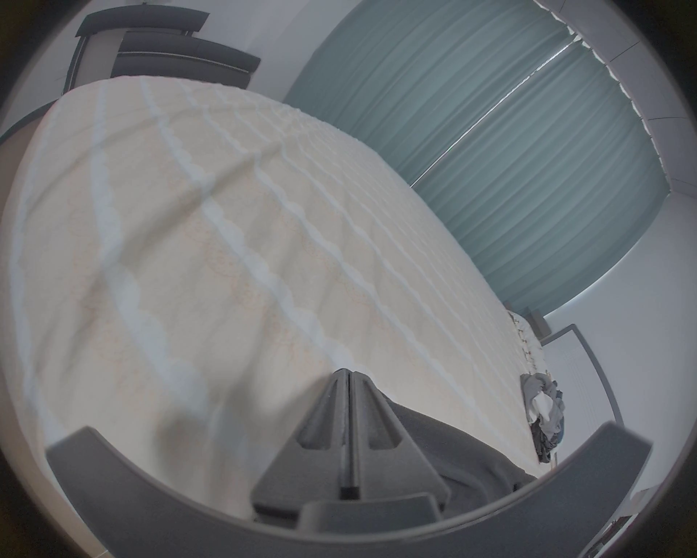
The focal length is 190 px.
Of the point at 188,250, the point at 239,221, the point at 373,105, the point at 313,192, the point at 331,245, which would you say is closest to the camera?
the point at 188,250

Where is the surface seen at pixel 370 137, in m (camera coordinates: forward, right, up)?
(1.363, 0.190, 1.207)

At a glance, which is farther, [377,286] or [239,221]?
[377,286]

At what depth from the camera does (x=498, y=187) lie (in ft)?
3.601

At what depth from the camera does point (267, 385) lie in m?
0.085

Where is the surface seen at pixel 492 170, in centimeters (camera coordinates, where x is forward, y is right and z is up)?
(106.6, 108.2, 81.5)

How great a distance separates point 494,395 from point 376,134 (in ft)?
5.858

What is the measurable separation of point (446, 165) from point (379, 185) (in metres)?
1.164

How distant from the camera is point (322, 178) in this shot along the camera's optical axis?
257 millimetres

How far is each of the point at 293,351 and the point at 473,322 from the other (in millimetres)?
408

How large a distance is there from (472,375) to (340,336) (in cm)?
24.0

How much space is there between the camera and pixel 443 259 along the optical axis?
478 mm

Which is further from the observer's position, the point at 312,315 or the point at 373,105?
the point at 373,105

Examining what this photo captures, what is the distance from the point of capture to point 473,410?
0.602 feet

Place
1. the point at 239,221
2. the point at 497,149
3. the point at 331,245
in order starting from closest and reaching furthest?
the point at 239,221, the point at 331,245, the point at 497,149

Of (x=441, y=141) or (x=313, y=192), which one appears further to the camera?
(x=441, y=141)

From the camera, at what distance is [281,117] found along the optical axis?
325 millimetres

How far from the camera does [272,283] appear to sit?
118 millimetres

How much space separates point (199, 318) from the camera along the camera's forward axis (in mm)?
78

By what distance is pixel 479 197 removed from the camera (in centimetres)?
120.3

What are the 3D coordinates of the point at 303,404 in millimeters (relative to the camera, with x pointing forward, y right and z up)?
(90, -24, -68)

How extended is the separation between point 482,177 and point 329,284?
1.618m

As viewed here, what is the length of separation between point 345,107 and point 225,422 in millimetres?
2025
